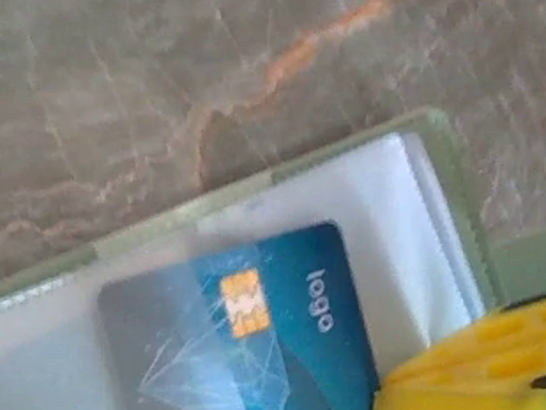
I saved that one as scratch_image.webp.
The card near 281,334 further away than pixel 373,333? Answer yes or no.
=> No.
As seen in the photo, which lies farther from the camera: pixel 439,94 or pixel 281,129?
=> Pixel 439,94.
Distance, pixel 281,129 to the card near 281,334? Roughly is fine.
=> About 2 inches.
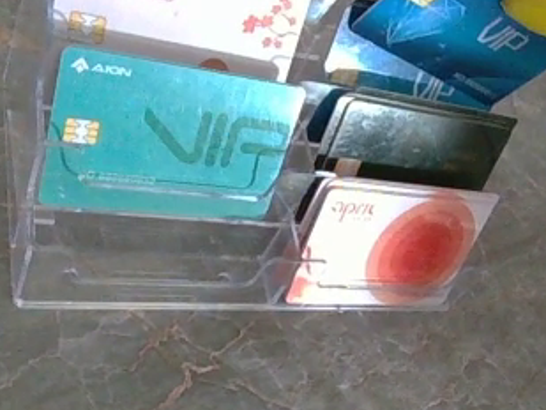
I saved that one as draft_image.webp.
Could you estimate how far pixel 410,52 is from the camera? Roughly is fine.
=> About 11 inches.
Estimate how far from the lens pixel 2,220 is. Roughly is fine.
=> About 10 inches.
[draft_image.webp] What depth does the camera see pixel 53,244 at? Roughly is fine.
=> About 10 inches.
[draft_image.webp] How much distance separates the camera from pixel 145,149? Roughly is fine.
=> About 9 inches.
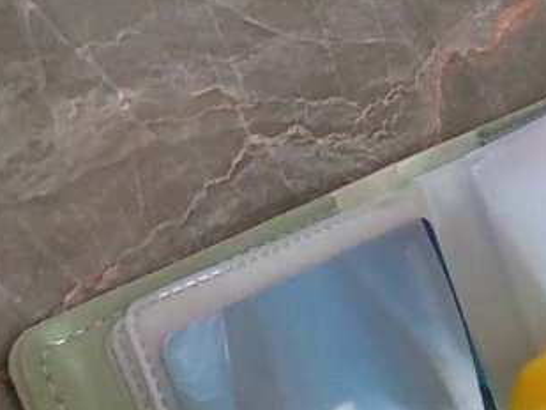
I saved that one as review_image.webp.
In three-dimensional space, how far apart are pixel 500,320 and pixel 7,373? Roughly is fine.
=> About 4 inches.
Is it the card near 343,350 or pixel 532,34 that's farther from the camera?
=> Pixel 532,34.
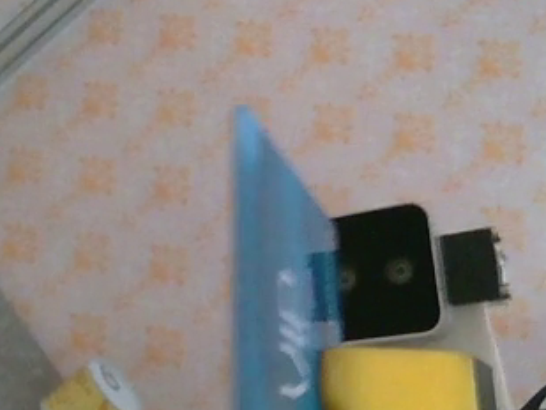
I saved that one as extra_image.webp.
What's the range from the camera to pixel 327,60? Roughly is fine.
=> About 32 inches.
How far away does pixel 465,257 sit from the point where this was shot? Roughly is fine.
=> About 8 inches.
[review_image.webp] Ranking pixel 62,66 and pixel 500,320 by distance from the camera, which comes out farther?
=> Pixel 500,320.
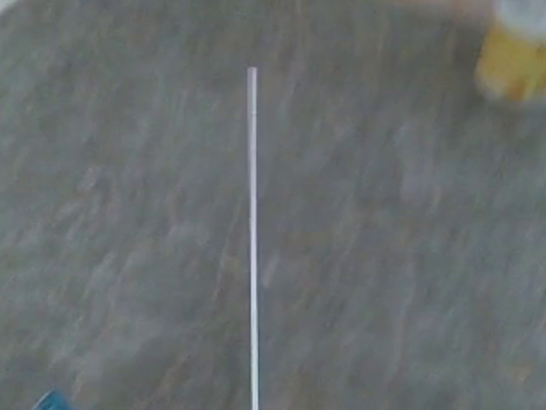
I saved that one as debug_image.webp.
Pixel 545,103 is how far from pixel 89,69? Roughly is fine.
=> About 15 inches.
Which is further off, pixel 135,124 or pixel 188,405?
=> Pixel 135,124.
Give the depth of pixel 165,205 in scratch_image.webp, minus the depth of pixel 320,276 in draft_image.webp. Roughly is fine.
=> -6 inches.
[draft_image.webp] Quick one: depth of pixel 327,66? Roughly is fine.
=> About 10 inches.
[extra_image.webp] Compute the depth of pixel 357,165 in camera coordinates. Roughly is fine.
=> About 31 inches.
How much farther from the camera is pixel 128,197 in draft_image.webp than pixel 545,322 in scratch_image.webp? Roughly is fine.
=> 4 inches.
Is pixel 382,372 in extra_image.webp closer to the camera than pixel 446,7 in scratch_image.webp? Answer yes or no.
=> Yes.
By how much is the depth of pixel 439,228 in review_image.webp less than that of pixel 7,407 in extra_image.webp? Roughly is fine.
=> 18 inches.
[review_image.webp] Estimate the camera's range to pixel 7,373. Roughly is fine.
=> About 3 inches.
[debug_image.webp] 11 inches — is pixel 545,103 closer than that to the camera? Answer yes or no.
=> No.
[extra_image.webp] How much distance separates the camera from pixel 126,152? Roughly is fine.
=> About 33 inches.
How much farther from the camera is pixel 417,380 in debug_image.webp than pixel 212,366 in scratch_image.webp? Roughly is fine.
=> 11 inches.
